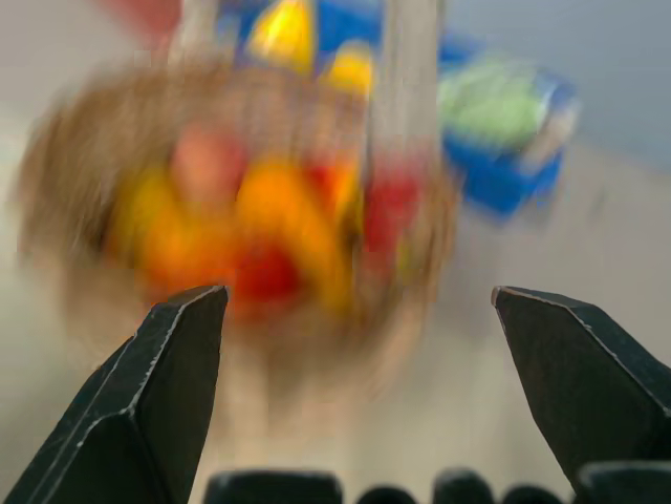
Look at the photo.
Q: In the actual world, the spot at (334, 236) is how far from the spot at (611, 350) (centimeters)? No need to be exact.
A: About 17 cm apart.
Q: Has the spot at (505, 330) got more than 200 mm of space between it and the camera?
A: No.
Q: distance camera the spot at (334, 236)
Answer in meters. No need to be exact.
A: It's roughly 0.23 m from the lens.
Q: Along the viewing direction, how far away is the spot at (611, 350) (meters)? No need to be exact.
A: About 0.07 m from the camera.
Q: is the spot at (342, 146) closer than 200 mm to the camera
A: No.
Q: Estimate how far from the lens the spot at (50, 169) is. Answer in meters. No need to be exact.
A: I'd say 0.20 m.
